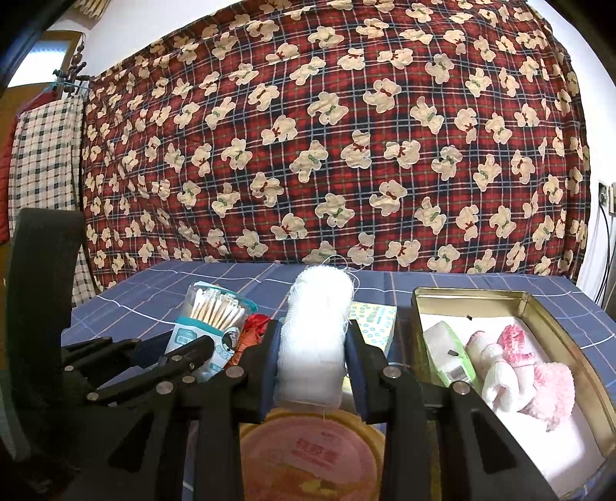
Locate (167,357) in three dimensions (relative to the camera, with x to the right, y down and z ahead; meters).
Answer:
(-0.088, 0.056, 0.118)

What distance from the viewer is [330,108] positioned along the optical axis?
0.38m

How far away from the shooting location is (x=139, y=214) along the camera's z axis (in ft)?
1.97

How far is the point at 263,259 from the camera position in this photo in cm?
54.0

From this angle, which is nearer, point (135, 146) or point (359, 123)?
point (359, 123)

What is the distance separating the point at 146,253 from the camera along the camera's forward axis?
2.125 ft

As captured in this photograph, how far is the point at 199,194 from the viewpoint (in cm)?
49.8

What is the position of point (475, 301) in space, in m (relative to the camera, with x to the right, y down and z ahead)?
(0.230, 0.050, 0.270)

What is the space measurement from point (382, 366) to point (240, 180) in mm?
473

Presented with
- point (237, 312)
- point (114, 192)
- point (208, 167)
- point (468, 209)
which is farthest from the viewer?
point (114, 192)

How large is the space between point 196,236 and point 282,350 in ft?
1.80

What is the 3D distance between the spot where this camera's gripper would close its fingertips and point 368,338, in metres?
0.08

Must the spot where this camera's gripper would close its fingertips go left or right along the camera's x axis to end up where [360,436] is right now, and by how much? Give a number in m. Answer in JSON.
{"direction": "right", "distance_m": 0.027}

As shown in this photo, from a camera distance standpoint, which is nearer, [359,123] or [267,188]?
[359,123]

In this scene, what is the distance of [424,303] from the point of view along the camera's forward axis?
28.9 cm

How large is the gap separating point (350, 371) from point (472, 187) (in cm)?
48.4

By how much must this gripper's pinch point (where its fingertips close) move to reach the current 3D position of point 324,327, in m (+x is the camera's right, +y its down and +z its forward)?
(0.005, -0.007, -0.020)

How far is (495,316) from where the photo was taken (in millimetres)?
263

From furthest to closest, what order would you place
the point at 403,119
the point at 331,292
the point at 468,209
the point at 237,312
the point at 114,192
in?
the point at 114,192, the point at 468,209, the point at 403,119, the point at 237,312, the point at 331,292

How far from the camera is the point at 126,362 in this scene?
0.377 feet

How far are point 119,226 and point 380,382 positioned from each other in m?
0.91

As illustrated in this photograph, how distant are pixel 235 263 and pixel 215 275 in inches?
2.57

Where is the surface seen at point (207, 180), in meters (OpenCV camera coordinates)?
(-0.236, -0.192, 0.478)

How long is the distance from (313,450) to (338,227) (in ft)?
1.36

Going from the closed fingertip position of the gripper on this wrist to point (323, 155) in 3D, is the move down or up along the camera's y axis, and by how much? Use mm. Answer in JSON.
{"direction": "up", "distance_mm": 246}

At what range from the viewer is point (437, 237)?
17.58 inches
